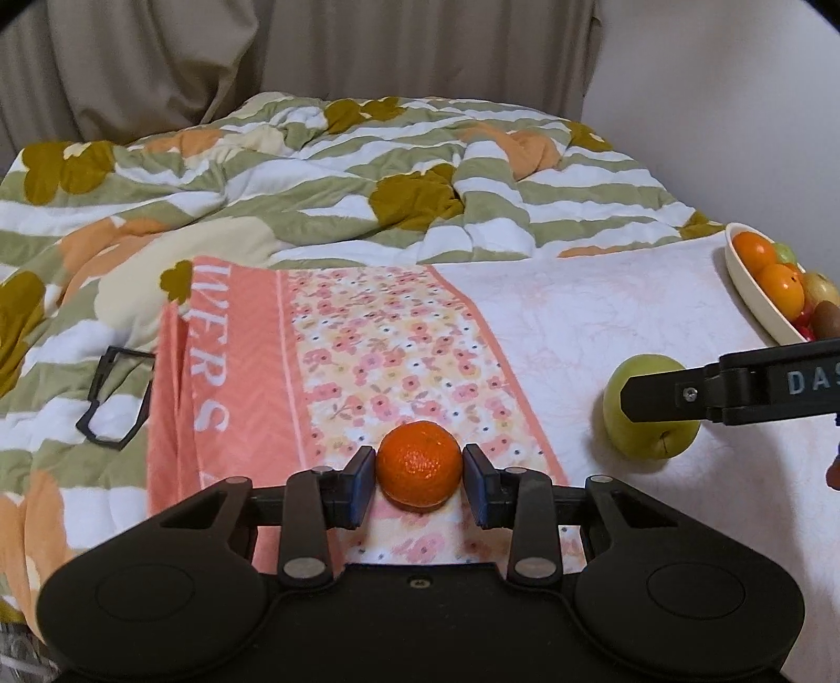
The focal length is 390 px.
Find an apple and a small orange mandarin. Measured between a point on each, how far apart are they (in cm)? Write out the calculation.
Apple: pixel (637, 440), depth ≈ 16.2 cm
Small orange mandarin: pixel (418, 456), depth ≈ 14.6 cm
Offset across the image ≈ 10.2 cm
Depth offset = 16.2 - 14.6 = 1.6 cm
Total distance = √(offset across the image² + depth offset²) = √(10.2² + 1.6²) = 10.3 cm
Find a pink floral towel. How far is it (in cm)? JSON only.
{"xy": [281, 371], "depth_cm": 20.0}
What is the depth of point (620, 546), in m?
0.064
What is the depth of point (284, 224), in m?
0.526
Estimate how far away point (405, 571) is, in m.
0.063
